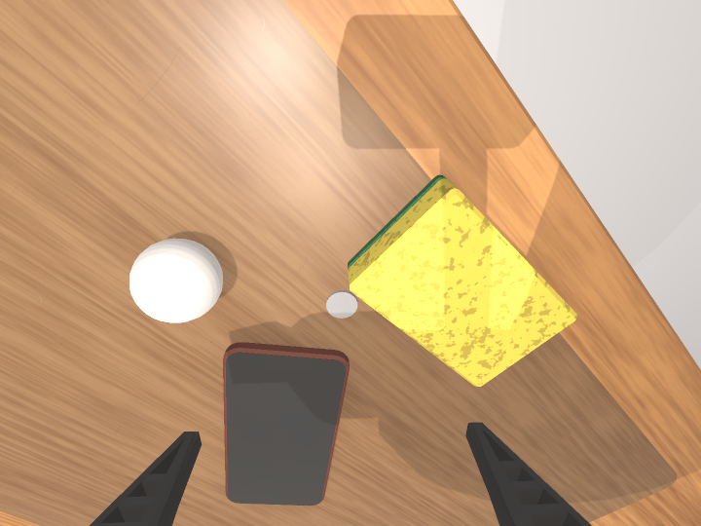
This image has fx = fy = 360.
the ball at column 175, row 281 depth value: 150 millimetres
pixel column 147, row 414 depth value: 237 millimetres
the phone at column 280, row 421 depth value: 234 millimetres
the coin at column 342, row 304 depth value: 201 millimetres
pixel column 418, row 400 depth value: 243 millimetres
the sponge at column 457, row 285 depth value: 170 millimetres
